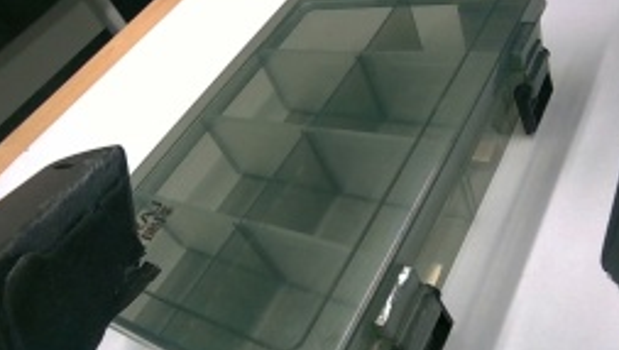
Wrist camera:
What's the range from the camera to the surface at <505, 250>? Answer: 7.5 in.
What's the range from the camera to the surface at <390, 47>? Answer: 9.9 in.
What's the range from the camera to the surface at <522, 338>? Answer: 6.5 in.
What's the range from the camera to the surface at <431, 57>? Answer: 8.7 in.
